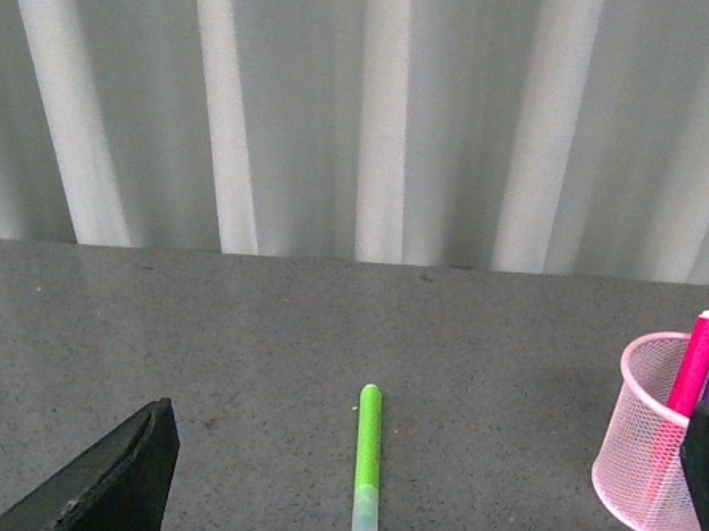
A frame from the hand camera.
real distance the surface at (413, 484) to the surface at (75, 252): 45.8 cm
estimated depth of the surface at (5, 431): 44.5 cm
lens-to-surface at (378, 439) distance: 43.7 cm
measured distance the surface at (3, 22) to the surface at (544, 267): 58.5 cm
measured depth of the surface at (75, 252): 68.0 cm
